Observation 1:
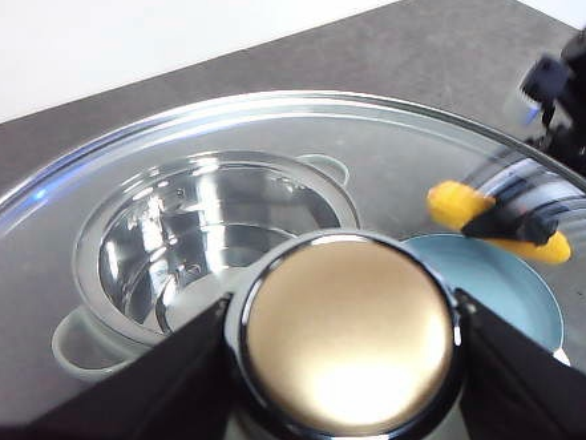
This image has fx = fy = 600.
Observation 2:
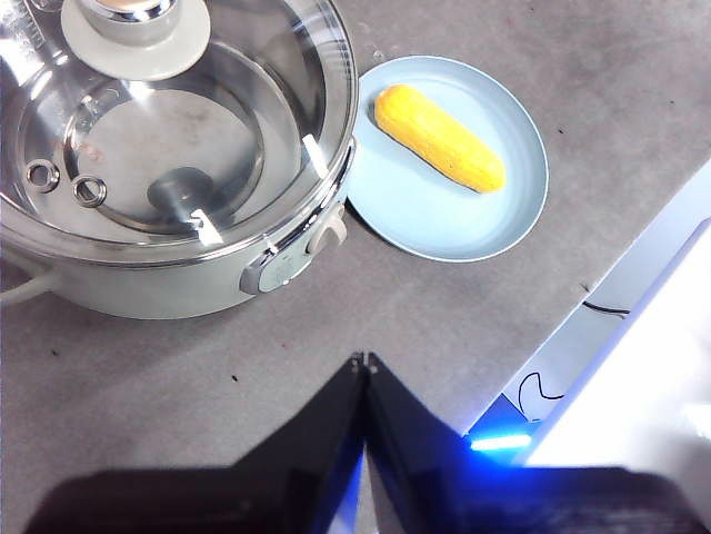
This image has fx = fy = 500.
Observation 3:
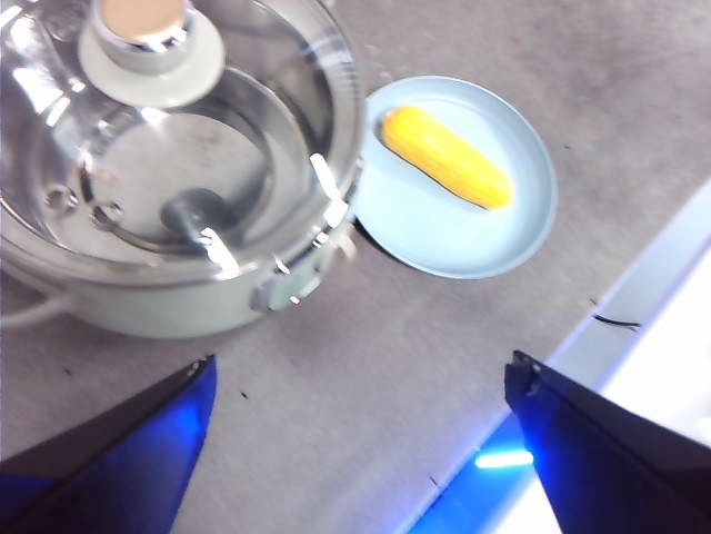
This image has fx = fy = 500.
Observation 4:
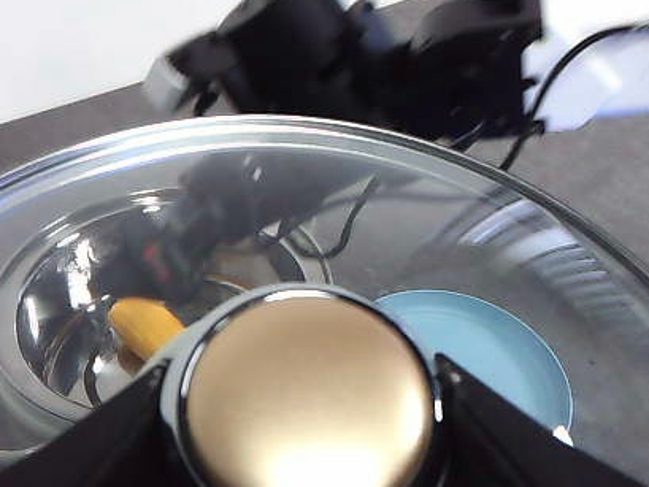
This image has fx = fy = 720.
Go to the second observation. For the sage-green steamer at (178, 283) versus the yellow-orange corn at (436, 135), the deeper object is the yellow-orange corn.
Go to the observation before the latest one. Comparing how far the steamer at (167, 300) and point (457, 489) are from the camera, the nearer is the steamer at (167, 300).
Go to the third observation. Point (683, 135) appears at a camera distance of 54.6 centimeters.
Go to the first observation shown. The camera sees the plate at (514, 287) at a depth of 62.9 centimeters.
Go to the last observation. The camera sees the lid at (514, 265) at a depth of 23.3 centimeters.
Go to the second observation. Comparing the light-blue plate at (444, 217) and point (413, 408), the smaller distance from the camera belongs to point (413, 408).
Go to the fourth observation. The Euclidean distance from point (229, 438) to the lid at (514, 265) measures 15.6 centimeters.
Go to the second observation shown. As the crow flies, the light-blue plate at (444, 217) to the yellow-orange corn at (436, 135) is 7.0 centimeters.
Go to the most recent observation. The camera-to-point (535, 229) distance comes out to 22.8 centimeters.
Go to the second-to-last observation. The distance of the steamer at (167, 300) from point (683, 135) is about 55.0 centimeters.
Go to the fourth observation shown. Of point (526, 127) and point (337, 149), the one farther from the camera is point (526, 127).
